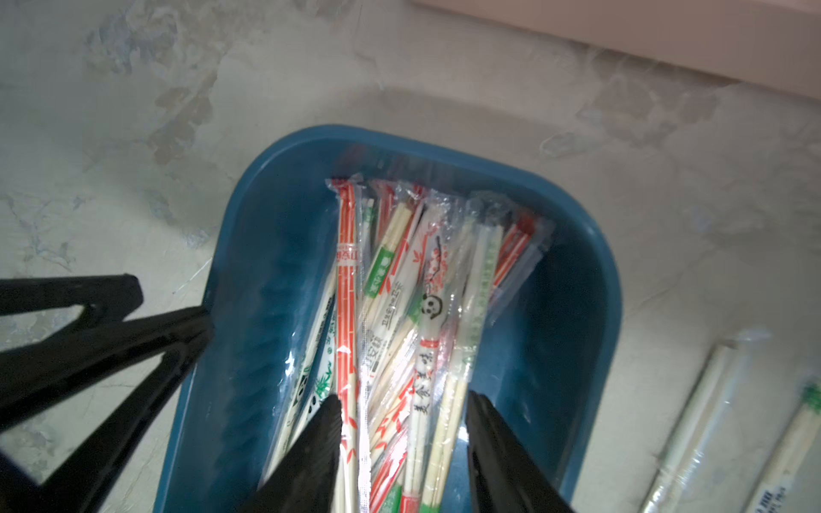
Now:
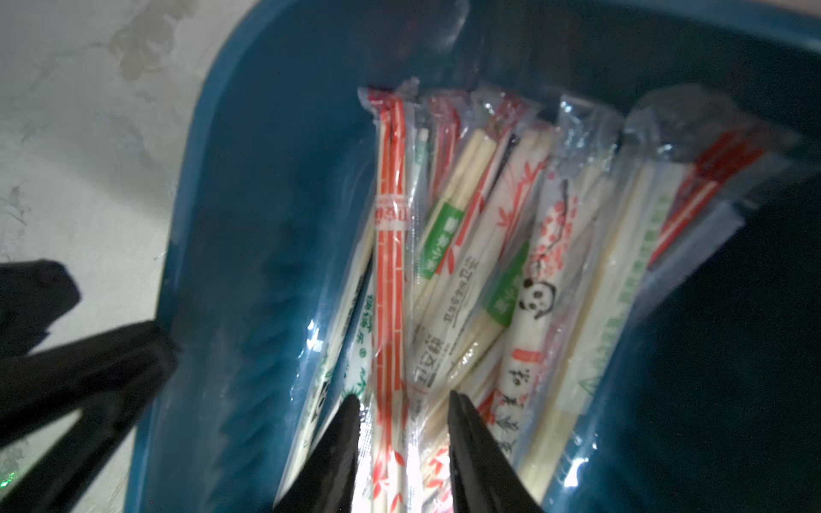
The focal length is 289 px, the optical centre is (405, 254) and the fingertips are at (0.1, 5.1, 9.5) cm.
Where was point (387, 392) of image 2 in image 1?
[345, 376]
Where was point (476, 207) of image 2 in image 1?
[404, 249]
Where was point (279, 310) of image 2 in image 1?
[270, 323]
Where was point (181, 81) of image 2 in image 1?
[198, 165]
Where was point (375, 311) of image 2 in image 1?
[337, 320]
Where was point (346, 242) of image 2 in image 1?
[320, 274]
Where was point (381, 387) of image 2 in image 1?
[341, 372]
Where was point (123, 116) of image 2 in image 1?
[154, 189]
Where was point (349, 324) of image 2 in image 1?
[322, 332]
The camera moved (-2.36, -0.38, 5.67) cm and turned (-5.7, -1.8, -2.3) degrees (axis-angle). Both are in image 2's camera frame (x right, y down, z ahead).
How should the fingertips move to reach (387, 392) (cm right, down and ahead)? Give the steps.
Match in image 1: (345, 376)
Lens distortion: small
Without the rotation = (345, 376) rotated by (5.7, 1.8, 2.3) degrees = (352, 341)
Parallax in y = 341 - 392 = -51 px
Pixels from centre = 341 - 254 = 87 px
Depth = (focal length · move down - pixels from centre · move ahead) / parallax = (289 · (-0.38) - 87 · 5.67) / (-51) = (-109.82 - 493.29) / (-51) = -603.11 / (-51) = 11.8 cm
Right of the camera ≈ -0.7 cm
Down from the camera ≈ 5.2 cm
From the fingertips = (right, down, depth) - fingertips = (-0.7, 5.2, 11.8) - (0.1, 5.1, 9.5) = (-0.8, 0.1, 2.3) cm
Would the fingertips close on that exact spot? no
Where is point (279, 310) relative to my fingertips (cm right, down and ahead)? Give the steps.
Match in image 1: (270, 323)
Lens distortion: small, but non-square pixels can throw off triangulation
Depth ≈ 11.8 cm
Right of the camera ≈ -5.2 cm
Down from the camera ≈ 2.1 cm
From the fingertips = (right, down, depth) - fingertips = (-5.2, 2.1, 11.8) - (0.1, 5.1, 9.5) = (-5.3, -3.0, 2.3) cm
Would the fingertips close on that exact spot? no
